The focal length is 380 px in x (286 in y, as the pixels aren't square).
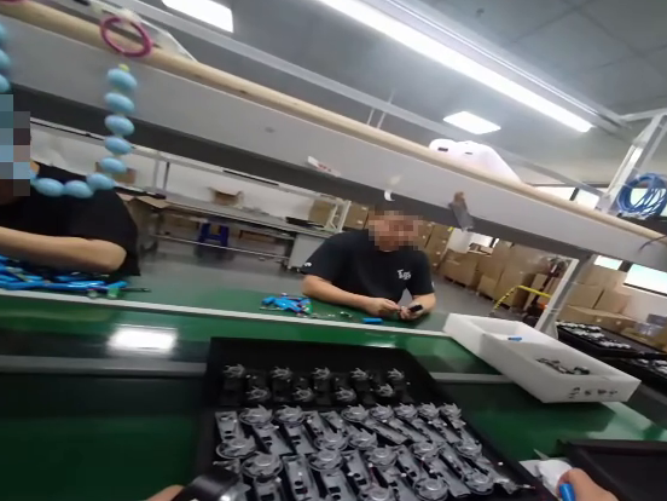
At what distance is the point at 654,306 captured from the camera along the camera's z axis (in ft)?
14.452

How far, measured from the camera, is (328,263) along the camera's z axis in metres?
1.386

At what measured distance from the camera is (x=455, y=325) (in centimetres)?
109.2

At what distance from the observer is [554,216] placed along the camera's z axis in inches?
15.06

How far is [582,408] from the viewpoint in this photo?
867 millimetres

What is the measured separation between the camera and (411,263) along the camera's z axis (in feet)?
4.847

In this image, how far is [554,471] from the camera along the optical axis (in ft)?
1.407

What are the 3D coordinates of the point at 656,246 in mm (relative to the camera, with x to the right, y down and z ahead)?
(404, -17, 411)

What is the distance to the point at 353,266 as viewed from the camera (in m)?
1.413

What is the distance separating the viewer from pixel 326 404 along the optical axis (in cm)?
57.3
